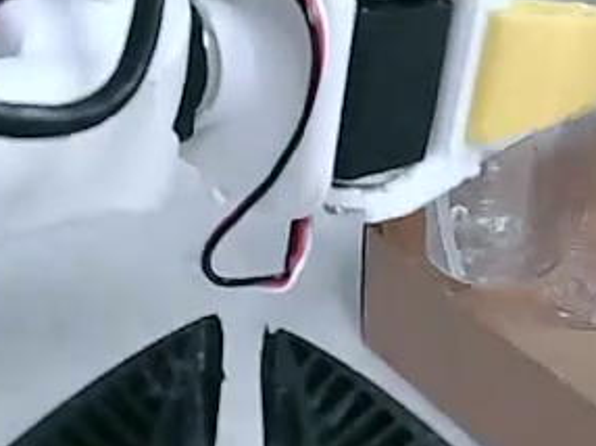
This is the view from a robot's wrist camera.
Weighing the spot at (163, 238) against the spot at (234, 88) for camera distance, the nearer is the spot at (234, 88).
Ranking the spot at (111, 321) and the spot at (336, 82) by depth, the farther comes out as the spot at (111, 321).
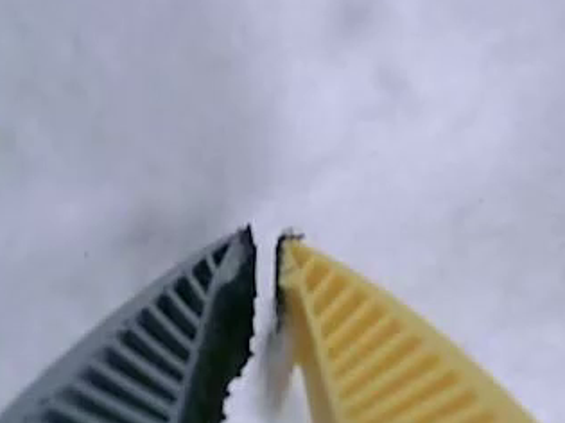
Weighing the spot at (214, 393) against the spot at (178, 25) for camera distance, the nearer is the spot at (214, 393).
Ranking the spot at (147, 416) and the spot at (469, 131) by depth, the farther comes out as the spot at (469, 131).
